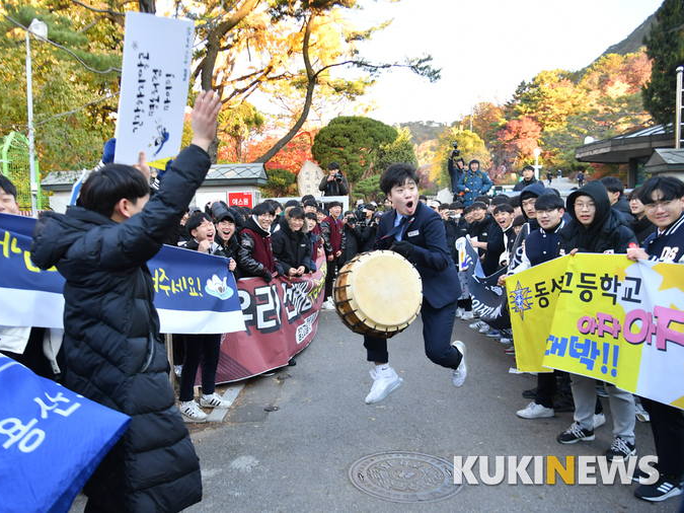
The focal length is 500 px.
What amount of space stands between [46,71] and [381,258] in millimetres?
11382

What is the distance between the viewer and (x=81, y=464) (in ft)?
6.63

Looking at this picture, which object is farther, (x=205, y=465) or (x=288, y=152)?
(x=288, y=152)

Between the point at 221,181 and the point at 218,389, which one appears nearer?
the point at 218,389

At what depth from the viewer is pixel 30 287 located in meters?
3.33

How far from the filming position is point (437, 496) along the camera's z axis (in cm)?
346

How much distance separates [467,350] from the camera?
7.26 m

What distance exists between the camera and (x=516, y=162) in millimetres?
42264

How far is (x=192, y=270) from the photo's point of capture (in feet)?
15.7

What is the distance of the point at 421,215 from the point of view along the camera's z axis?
164 inches

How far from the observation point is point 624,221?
428cm

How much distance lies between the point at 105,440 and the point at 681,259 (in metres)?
3.79

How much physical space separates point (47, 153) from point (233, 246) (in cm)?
903

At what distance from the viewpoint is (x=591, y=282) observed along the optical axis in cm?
413

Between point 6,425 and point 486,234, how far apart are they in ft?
25.6

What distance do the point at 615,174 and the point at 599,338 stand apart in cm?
2598

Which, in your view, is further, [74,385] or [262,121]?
[262,121]

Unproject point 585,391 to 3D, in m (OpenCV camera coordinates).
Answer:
(2.07, 1.15, 4.25)

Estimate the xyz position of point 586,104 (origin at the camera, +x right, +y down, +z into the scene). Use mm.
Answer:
(20015, -12417, 40863)

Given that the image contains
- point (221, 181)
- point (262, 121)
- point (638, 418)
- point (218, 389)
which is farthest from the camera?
point (262, 121)

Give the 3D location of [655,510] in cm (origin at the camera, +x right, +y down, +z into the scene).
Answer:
(203, 165, 323)

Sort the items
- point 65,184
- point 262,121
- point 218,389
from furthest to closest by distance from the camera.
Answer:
point 262,121
point 65,184
point 218,389

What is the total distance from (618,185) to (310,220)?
181 inches
